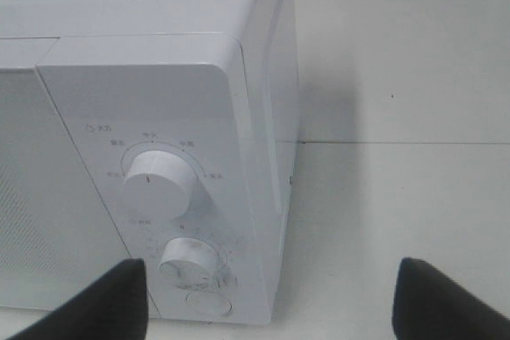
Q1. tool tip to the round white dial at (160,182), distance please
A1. 12.8 centimeters

